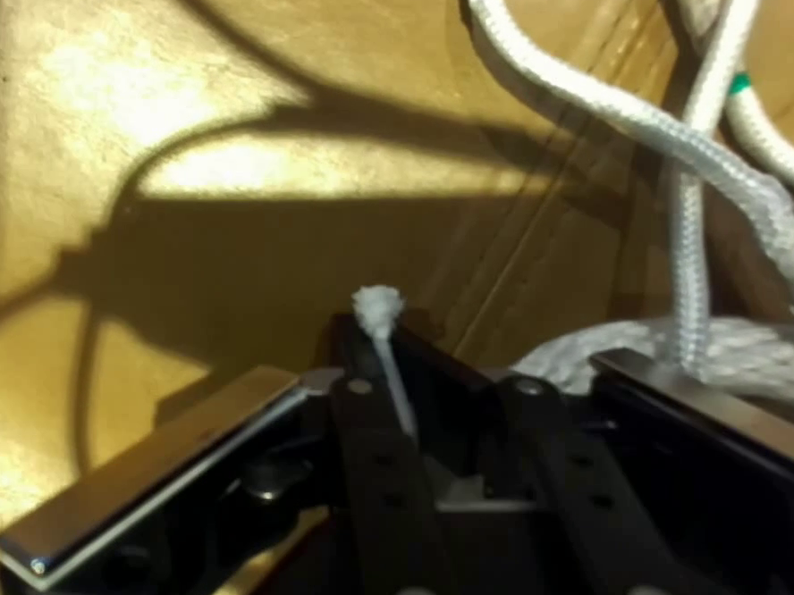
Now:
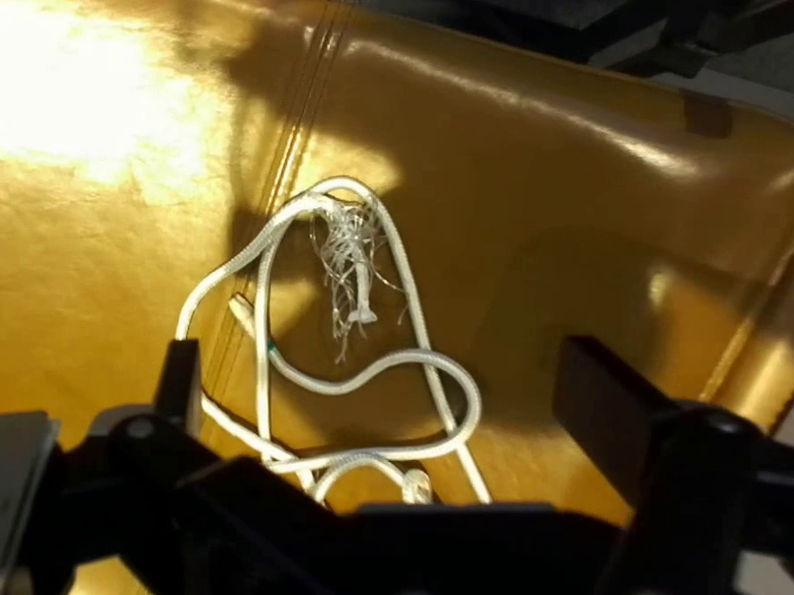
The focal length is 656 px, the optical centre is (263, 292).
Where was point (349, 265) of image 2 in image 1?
out of view
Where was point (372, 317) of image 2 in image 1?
out of view
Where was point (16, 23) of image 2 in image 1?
out of view
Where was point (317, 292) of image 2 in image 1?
out of view
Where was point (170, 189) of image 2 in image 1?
out of view
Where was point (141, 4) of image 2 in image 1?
out of view
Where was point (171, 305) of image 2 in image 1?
out of view
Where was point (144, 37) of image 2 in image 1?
out of view
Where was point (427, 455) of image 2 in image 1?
out of view
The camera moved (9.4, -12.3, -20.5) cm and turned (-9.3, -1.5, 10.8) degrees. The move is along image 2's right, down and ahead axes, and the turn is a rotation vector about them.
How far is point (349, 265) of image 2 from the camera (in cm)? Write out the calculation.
In image 1: out of view, so can't triangulate
Depth by eye ≈ 32.7 cm
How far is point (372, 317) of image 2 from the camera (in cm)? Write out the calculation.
In image 1: out of view, so can't triangulate
Depth by eye ≈ 32.6 cm
